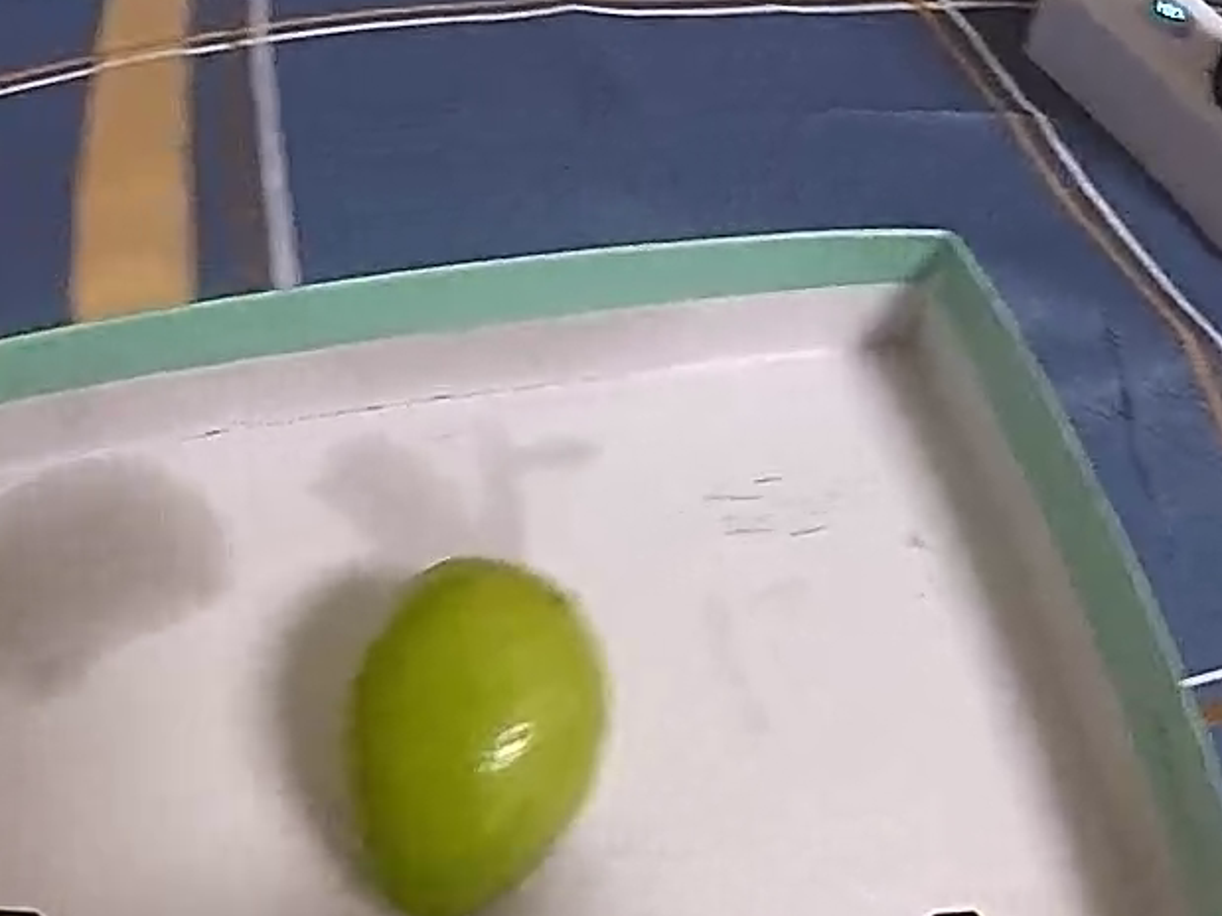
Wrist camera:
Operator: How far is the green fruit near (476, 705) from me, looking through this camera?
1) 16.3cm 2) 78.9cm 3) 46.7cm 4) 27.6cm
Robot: 1
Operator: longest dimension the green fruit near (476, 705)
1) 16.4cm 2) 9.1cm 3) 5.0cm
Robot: 3
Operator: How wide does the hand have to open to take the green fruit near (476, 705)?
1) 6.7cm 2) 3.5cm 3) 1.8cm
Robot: 2
